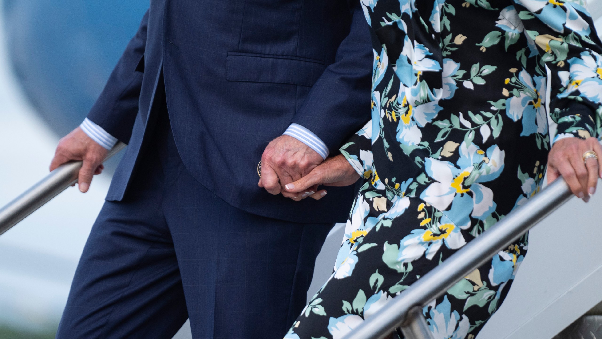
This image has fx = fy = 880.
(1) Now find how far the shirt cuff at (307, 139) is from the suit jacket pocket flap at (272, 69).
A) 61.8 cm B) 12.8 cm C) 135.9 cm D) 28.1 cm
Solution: B
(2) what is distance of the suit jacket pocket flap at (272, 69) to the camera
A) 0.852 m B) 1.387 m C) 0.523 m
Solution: B
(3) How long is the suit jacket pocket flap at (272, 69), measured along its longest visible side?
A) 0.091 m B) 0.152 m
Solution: B
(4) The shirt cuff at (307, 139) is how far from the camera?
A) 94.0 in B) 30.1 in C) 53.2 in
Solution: C
